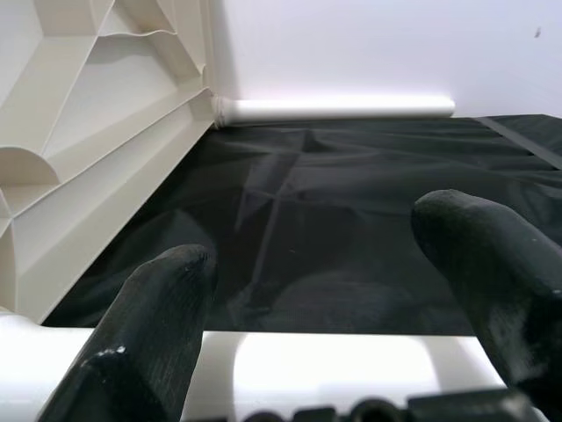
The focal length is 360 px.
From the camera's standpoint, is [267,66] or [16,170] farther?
[267,66]

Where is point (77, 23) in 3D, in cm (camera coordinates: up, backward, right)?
(11.0, -21.2, -12.2)

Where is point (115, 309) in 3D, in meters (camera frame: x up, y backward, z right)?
(-0.019, -0.065, -0.031)

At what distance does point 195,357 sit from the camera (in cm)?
8.7

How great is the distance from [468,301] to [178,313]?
0.211 feet

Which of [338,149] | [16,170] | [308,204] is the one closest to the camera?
[16,170]

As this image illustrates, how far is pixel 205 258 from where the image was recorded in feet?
0.309

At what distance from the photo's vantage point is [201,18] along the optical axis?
1.566 feet

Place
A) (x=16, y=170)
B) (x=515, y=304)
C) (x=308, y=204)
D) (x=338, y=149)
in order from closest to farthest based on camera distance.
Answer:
(x=515, y=304) → (x=16, y=170) → (x=308, y=204) → (x=338, y=149)

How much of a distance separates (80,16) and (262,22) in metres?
0.377

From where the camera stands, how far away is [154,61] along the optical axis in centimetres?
37.4

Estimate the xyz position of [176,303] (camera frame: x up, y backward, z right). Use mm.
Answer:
(-20, -75, -22)

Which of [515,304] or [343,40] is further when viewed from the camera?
[343,40]

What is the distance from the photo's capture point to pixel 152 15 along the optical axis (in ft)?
1.062

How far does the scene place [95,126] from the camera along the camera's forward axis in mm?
270

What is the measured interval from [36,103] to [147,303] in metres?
0.177

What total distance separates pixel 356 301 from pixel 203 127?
38.3cm

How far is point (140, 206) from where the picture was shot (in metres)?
0.301

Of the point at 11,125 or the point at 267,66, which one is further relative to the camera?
the point at 267,66

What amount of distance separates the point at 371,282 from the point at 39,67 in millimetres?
239

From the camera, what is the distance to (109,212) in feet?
0.895

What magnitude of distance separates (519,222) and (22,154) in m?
0.194

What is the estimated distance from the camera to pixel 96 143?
0.840 feet
